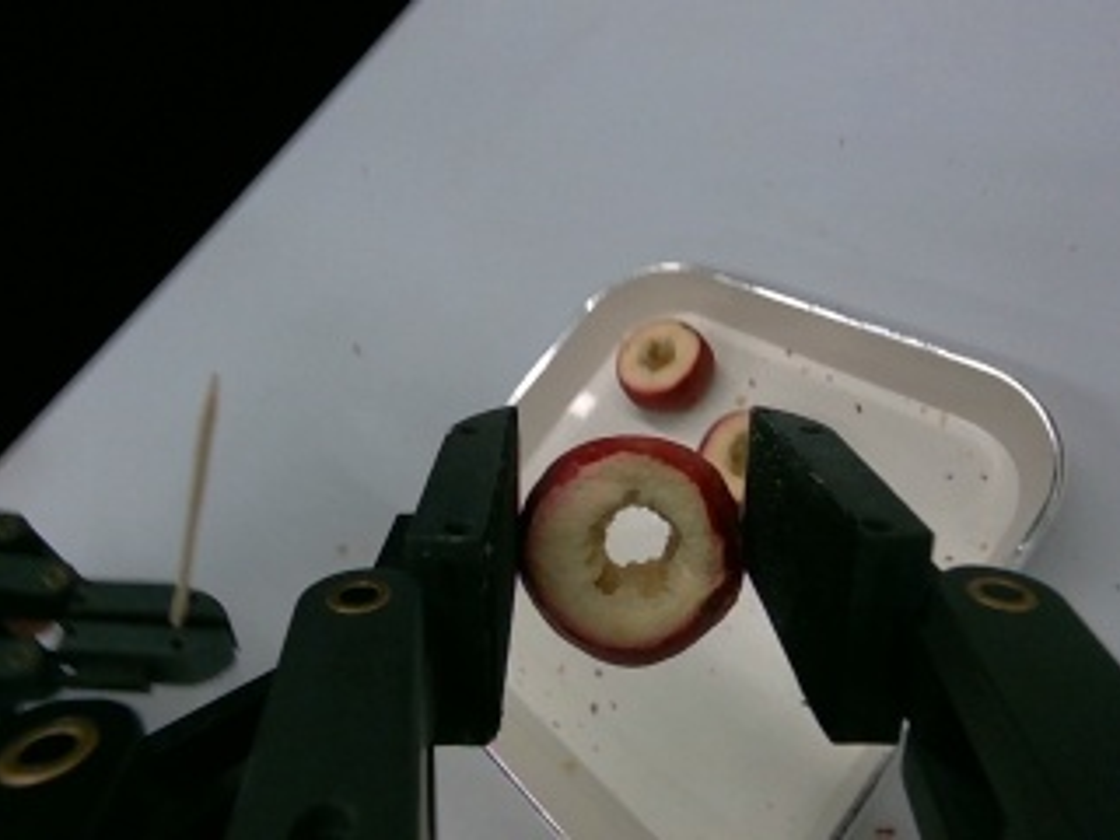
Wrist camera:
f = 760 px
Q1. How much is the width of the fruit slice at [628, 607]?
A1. 2.3 centimetres

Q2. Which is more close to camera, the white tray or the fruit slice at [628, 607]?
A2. The fruit slice

